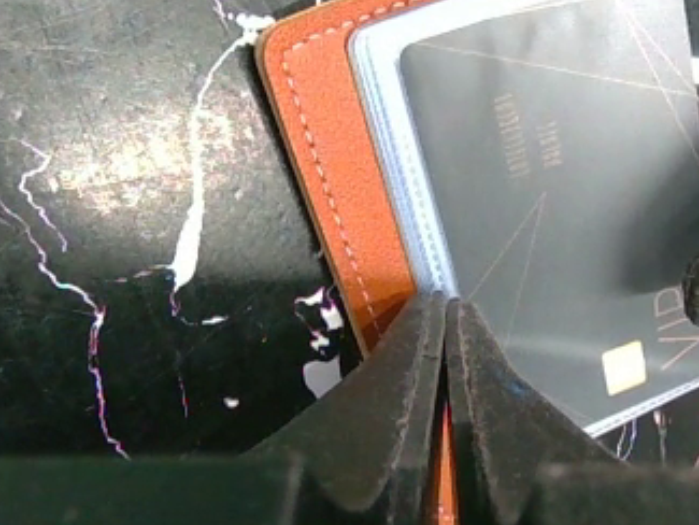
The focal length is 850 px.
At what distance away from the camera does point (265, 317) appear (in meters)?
0.136

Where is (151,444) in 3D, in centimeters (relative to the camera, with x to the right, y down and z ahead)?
(-2.9, 2.7, 13.0)

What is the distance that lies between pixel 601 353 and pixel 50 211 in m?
0.101

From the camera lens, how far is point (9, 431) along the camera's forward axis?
0.118 m

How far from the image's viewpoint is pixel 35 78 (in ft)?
0.359

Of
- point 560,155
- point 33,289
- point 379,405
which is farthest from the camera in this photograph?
point 560,155

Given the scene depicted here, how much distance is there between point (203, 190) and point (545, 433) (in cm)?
6.4

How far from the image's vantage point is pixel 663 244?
0.152 meters

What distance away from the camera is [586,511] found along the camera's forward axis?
3.7cm

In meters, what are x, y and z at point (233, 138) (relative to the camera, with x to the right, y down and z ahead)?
(-0.017, -0.018, 0.126)

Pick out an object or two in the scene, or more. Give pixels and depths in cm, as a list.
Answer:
- grey credit card (555,188): 14.3 cm
- orange-brown cover (308,102): 12.6 cm

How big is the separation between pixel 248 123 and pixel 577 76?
55mm

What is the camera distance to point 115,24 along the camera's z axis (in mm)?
113

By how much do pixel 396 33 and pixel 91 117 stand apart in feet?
0.148

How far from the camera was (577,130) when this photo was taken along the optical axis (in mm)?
140

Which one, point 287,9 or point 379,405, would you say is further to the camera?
point 287,9

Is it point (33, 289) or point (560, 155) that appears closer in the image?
point (33, 289)

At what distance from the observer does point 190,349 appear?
0.130 meters
